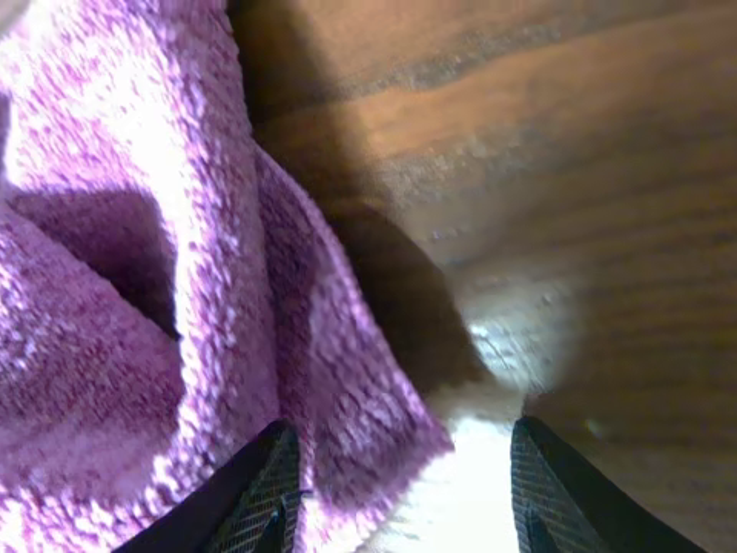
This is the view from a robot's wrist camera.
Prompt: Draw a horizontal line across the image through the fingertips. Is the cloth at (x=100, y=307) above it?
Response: Yes.

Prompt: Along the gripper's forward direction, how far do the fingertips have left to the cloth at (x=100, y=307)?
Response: 0.026 meters.

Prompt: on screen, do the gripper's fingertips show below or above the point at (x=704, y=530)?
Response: Above.

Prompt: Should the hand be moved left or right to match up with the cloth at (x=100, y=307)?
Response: Left.

